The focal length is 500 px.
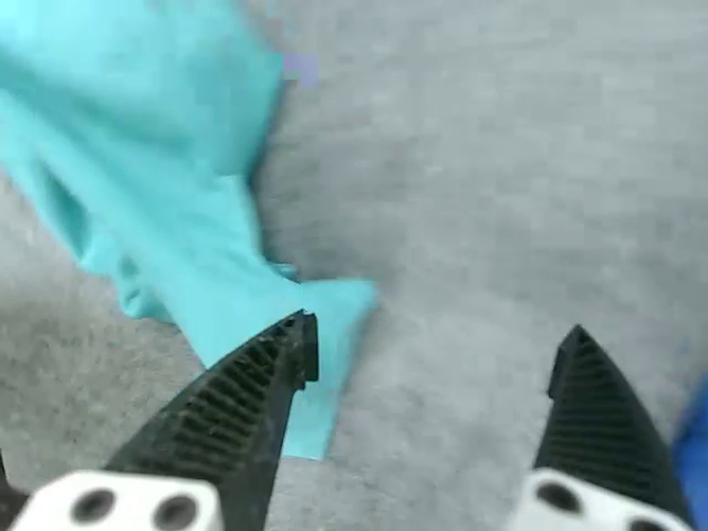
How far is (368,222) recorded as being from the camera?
225 millimetres

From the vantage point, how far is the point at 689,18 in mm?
201

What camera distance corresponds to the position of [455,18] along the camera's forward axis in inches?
8.01

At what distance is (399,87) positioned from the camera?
0.690 ft

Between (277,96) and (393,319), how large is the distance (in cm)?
11.2

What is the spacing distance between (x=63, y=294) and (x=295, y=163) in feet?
0.423

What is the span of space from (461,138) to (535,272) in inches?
2.74

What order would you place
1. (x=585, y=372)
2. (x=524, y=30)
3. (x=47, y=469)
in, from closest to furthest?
(x=585, y=372)
(x=524, y=30)
(x=47, y=469)

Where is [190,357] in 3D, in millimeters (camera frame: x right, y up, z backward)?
(-77, -49, -246)

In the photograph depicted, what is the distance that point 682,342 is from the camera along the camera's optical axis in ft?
0.765

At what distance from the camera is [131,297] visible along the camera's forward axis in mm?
237

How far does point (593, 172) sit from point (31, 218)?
252mm

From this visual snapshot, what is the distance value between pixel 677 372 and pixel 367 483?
0.522ft

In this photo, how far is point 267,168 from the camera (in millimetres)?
221

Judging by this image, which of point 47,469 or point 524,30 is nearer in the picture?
point 524,30

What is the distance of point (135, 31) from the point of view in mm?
211

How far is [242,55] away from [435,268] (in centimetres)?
12.4

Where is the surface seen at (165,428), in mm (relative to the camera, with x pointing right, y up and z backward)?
(-32, -30, -90)

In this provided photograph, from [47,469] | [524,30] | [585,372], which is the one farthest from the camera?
[47,469]

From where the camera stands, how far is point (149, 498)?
7.3 centimetres

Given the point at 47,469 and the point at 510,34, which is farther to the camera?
the point at 47,469

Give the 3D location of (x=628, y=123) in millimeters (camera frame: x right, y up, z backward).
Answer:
(118, 57, -211)

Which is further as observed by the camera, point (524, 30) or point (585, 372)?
point (524, 30)
